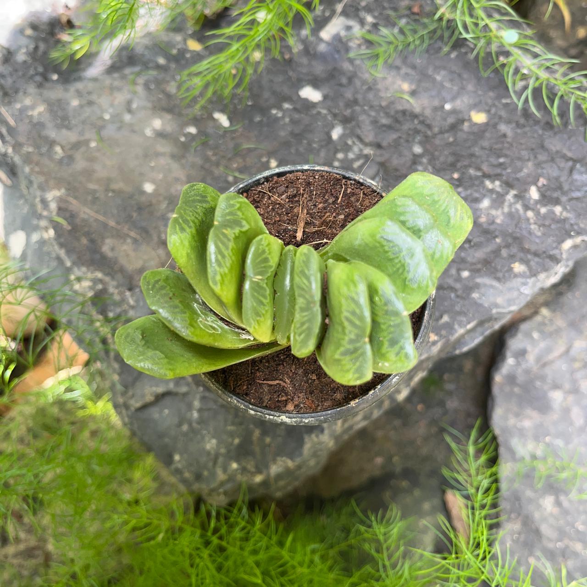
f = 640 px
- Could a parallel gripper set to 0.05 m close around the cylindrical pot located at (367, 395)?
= nope
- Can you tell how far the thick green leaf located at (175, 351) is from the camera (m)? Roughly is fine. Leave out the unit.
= 0.18
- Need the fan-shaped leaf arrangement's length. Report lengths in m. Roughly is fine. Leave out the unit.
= 0.09
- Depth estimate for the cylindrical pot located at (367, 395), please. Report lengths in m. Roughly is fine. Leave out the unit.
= 0.20
